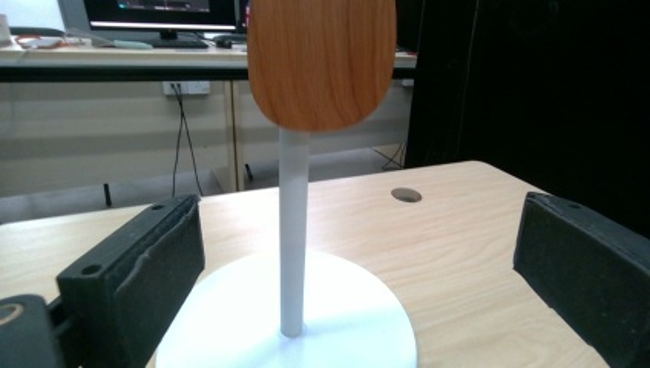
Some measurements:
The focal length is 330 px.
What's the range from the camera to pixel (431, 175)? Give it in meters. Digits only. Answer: 0.61
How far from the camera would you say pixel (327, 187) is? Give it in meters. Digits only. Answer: 0.54
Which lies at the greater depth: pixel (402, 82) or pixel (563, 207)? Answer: pixel (402, 82)
